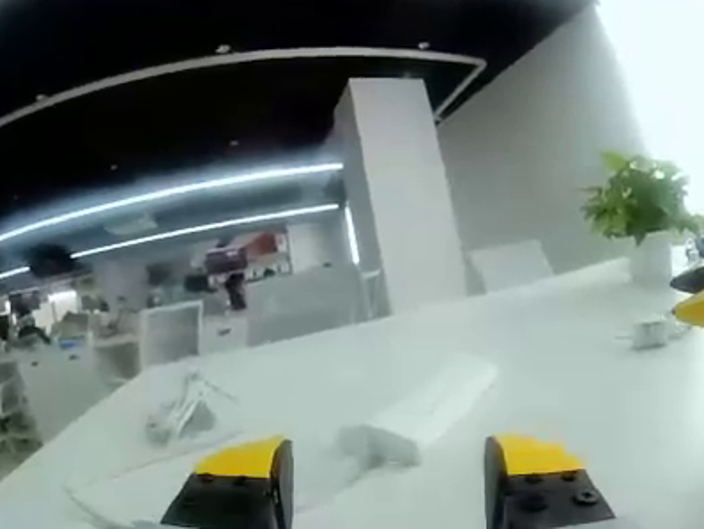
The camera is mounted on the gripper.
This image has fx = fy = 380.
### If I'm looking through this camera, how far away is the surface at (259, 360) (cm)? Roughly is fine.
It's roughly 71cm from the lens.

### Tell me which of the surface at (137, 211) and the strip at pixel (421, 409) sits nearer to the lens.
The closer one is the strip at pixel (421, 409).

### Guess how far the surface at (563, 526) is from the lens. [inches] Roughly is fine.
Approximately 2in.

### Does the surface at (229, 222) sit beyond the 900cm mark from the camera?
Nope

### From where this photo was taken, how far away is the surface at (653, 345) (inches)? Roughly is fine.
14in.

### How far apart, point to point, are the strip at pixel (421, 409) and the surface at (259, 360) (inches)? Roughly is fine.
It's about 18in.

